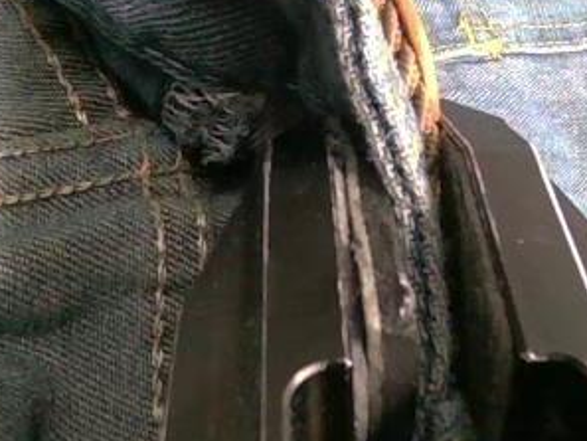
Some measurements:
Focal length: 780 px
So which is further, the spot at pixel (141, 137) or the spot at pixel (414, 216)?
the spot at pixel (141, 137)

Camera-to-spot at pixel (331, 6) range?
0.068 m

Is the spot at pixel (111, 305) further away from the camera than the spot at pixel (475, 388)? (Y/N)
Y

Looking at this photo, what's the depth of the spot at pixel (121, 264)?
0.096 m

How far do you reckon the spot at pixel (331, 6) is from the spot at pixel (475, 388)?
0.035 m

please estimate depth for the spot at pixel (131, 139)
0.106 m

